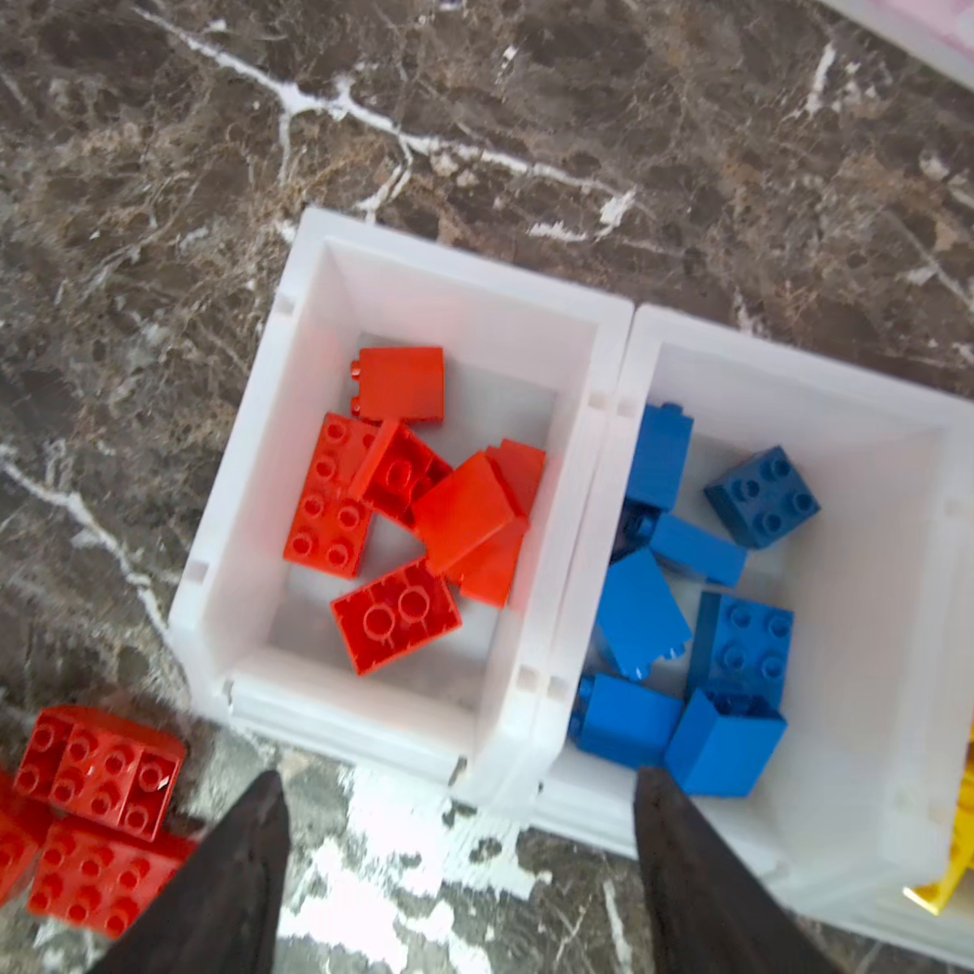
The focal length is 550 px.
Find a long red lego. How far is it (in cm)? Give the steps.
Position in the image: (101, 765)
Endpoints: (29, 742), (172, 793)
Apparent size = sqrt((172 - 29)^2 + (793 - 742)^2) = 152 px
True size: about 6.1 cm
Depth = focal length * true size / apparent size = 550 * 6.1 / 152 = 22.1 cm
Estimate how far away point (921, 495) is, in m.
0.183
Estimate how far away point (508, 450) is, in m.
0.230
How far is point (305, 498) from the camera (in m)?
0.234
